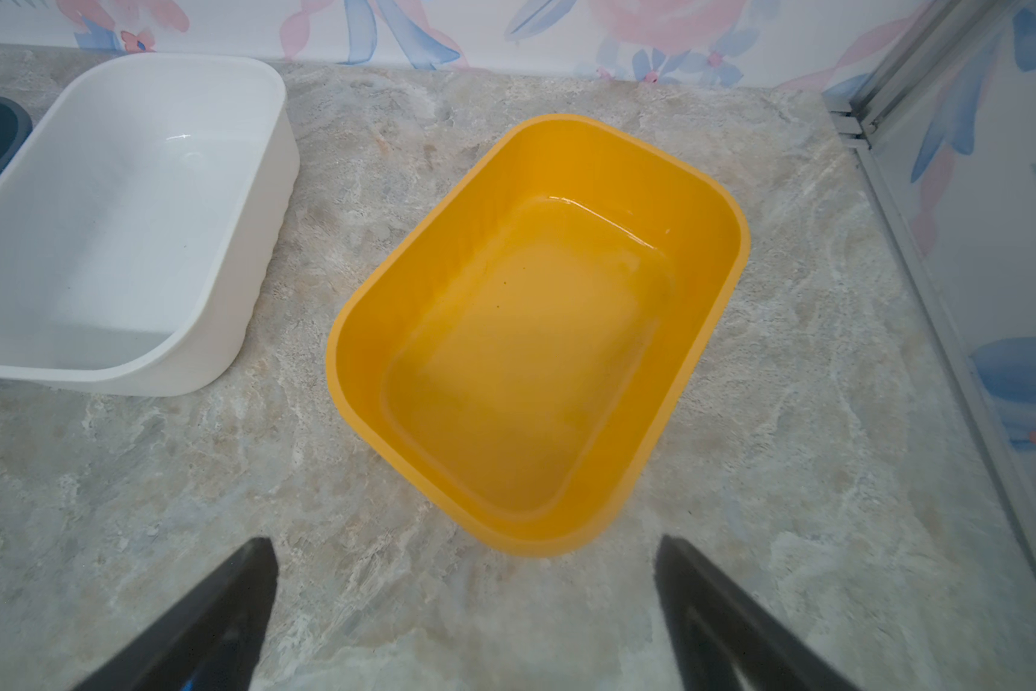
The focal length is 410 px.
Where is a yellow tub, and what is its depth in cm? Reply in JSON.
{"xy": [518, 340], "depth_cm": 27.4}
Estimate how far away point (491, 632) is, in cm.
21.2
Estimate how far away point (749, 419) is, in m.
0.257
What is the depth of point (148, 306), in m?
0.291
